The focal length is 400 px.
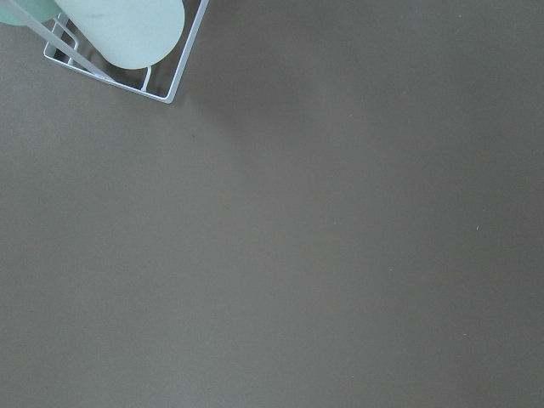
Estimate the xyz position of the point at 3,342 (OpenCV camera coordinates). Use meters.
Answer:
(-0.269, 0.137, 0.394)

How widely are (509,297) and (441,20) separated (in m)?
0.273

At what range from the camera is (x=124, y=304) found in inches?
15.34

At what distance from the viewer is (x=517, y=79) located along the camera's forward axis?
1.239 ft

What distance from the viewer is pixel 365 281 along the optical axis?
0.380 m

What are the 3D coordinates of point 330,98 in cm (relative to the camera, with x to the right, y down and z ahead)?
(5.6, -10.5, 38.5)

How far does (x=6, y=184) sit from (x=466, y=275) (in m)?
0.462

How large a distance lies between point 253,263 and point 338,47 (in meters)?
0.226

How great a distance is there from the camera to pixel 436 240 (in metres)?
0.378

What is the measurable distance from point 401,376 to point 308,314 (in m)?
0.107

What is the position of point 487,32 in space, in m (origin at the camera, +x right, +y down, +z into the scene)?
(0.208, -0.168, 0.380)

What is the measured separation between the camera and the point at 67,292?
1.288ft

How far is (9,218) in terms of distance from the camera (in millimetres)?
397

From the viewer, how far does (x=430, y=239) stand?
37.8 cm

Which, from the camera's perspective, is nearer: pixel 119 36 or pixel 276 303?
pixel 119 36

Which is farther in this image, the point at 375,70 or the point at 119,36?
the point at 375,70

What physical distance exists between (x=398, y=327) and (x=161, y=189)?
265mm

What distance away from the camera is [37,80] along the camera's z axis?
39.8cm

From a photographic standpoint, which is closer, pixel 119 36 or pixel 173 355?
pixel 119 36

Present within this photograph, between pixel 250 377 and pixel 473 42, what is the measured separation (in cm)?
38.9

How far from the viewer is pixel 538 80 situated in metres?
0.377
